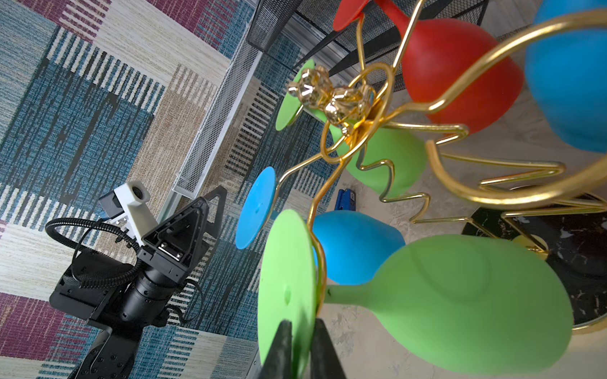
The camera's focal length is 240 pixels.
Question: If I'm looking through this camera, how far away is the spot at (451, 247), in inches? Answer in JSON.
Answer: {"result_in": 5.3}

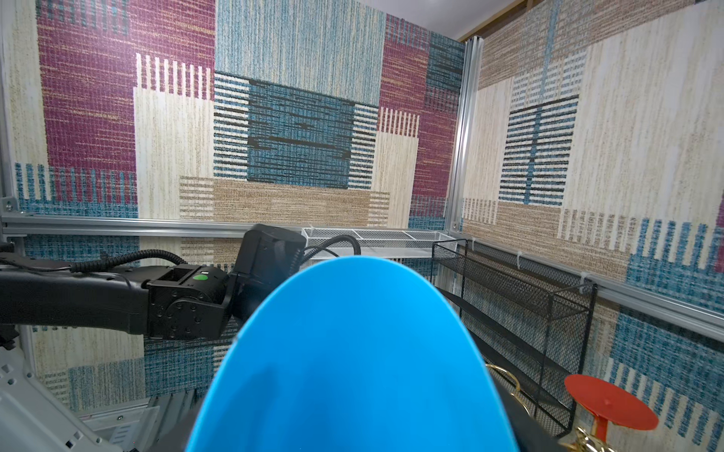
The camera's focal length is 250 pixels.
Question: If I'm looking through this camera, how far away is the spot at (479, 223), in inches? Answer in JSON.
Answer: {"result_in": 29.6}

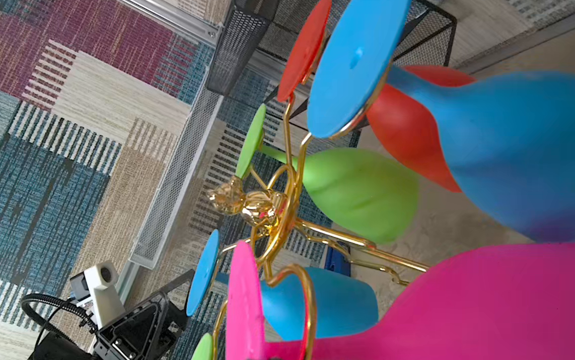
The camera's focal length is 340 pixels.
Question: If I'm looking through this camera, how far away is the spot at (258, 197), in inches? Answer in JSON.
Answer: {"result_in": 9.4}

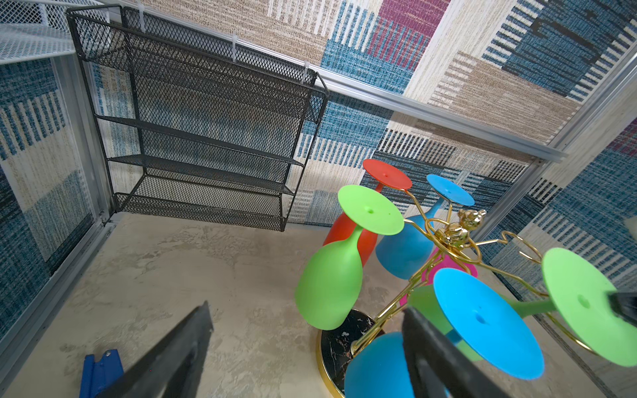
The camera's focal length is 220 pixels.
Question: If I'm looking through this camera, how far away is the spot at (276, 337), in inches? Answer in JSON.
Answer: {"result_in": 16.0}

